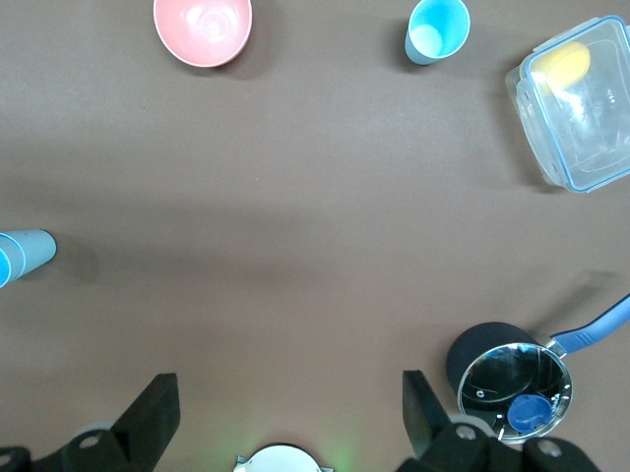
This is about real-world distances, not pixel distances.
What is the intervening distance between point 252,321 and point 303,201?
0.226m

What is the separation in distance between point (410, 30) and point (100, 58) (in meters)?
0.460

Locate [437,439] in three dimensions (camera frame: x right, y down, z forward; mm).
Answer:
(33, 56, 105)

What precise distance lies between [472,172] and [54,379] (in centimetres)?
82.1

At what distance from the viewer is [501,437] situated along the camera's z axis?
0.597 metres

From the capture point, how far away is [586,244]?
605 mm

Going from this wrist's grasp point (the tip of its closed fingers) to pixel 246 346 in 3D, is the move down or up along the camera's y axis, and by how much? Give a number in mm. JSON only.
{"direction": "down", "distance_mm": 132}

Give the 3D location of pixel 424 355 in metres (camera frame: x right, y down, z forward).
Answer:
(0.186, 0.204, 0.657)

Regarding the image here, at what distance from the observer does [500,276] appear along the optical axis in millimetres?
622

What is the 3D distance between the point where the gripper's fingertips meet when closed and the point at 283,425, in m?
0.609

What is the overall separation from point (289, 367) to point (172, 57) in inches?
21.23

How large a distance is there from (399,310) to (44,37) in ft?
2.293

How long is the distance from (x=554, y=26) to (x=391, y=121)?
0.863 feet

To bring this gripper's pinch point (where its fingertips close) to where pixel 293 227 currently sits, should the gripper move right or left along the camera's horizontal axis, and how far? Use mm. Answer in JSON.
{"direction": "left", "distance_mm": 27}

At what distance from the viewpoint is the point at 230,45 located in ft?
1.809

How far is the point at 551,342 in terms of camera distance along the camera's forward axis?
57.0cm

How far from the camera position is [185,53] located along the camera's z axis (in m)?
0.545

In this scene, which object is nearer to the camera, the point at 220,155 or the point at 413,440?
the point at 413,440

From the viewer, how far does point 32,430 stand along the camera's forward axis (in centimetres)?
72.4

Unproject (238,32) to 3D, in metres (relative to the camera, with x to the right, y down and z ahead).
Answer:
(-0.114, -0.296, 0.546)

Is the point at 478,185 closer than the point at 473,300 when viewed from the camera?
Yes

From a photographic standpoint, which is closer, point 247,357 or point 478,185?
point 478,185

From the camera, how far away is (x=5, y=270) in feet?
1.763

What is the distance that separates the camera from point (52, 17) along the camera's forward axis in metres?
0.565

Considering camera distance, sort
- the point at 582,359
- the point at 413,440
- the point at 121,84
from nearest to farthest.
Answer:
1. the point at 413,440
2. the point at 121,84
3. the point at 582,359

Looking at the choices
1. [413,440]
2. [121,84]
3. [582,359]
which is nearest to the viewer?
[413,440]

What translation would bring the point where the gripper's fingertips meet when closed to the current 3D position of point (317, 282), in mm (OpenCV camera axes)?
(11, 16, 473)
